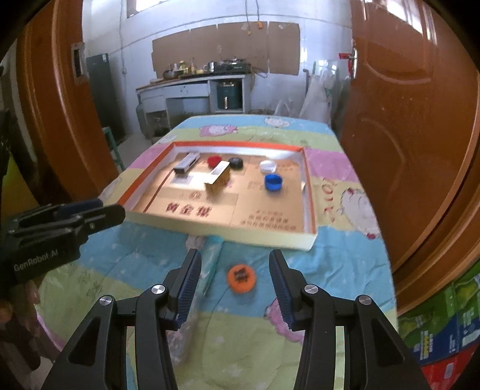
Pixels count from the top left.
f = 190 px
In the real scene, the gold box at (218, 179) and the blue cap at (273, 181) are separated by 9.2 cm, point to point.
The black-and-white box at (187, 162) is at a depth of 35.7 cm.
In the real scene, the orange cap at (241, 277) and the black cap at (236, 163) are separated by 22.5 cm, point to point.
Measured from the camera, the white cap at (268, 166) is 33.7 cm away.
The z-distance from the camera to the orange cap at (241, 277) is 18.9 cm.
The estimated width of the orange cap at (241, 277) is 3.2 cm.
